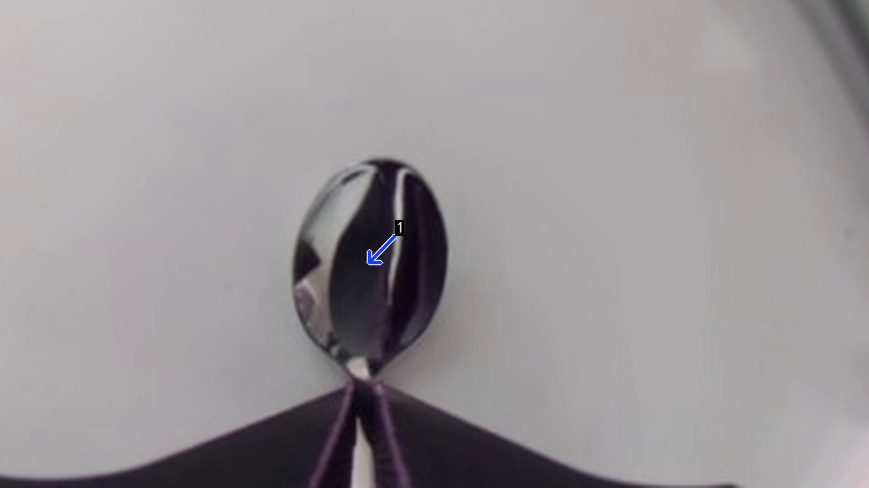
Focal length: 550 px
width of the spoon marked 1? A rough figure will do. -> 1in
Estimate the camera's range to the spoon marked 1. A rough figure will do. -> 4in
